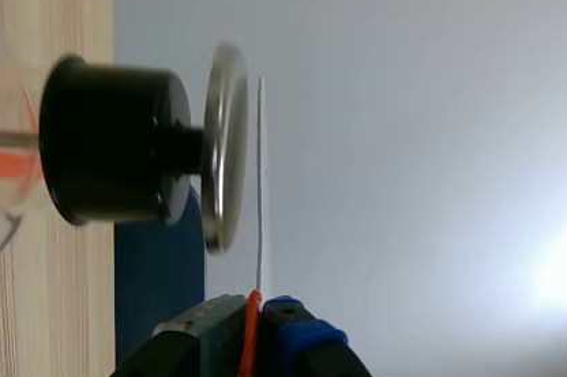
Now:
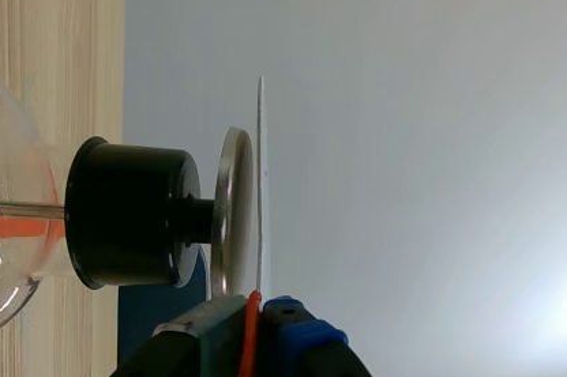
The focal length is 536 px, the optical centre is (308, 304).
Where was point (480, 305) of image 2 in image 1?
[481, 259]
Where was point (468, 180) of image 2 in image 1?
[472, 130]
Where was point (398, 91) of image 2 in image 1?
[402, 35]
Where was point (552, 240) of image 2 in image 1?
[557, 193]
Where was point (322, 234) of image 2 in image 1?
[322, 186]
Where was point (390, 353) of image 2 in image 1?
[390, 307]
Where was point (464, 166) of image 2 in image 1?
[469, 115]
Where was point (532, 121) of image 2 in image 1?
[541, 68]
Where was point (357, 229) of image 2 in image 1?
[358, 181]
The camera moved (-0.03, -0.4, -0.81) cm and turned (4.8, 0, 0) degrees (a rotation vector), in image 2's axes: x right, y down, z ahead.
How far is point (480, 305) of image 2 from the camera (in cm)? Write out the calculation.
Match in image 1: (481, 259)
Lens distortion: small
Corrected for the turn = (481, 259) rotated by (-4.8, 0, 0) degrees = (480, 304)
Parallax in y = 304 − 305 = -1 px, too small to triangulate
Estimated depth ≈ 181.5 cm
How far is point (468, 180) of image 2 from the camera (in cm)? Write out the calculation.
Match in image 1: (472, 130)
Lens distortion: small
Corrected for the turn = (472, 130) rotated by (-4.8, 0, 0) degrees = (468, 178)
Parallax in y = 178 − 180 = -2 px, too small to triangulate
Estimated depth ≈ 133.8 cm
